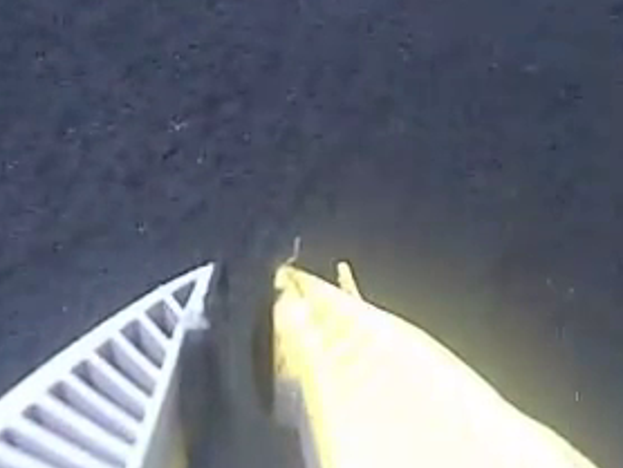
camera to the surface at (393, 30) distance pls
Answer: 26.9cm or so.
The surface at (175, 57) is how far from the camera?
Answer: 26.2cm.
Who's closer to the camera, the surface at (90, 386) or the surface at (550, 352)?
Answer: Pretty sure it's the surface at (90, 386).
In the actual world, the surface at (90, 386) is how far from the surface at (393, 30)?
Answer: About 18.1cm.
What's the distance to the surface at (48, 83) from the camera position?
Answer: Looks like 25.6cm.
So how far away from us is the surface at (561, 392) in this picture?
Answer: The camera is 22.0cm from the surface at (561, 392).
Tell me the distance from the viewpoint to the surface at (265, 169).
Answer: That's 24.6cm.
